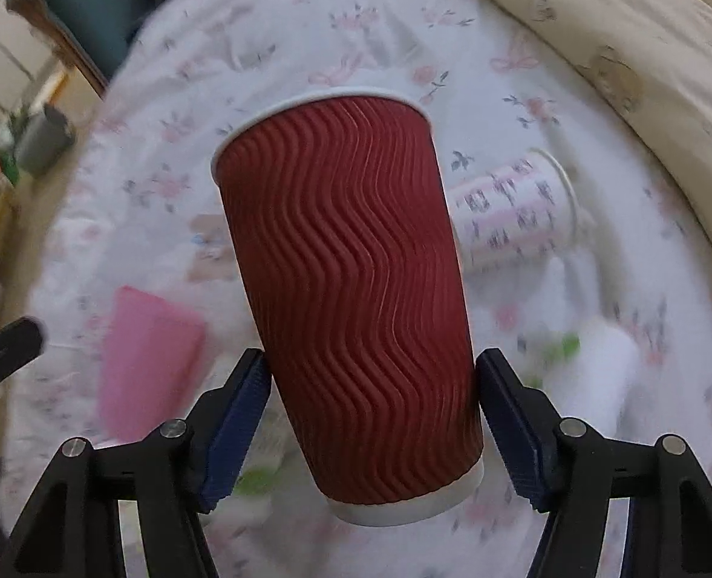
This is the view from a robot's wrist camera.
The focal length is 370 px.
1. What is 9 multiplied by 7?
63
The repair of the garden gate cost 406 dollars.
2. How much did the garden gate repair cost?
The repair cost 406 dollars.
3. Say the depth of the red cup @ <348, 280>.
9.0 cm
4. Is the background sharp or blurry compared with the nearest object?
Somewhat blurry
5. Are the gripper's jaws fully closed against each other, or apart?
Apart, around a cup
6. What's the extra depth of the surface at <236, 40> beyond the surface at <405, 192>?
23.2 cm
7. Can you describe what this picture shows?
A black gripper is around a dark red ribbed paper cup above a floral-patterned cloth, with a pink object and a white patterned cup lying behind it.
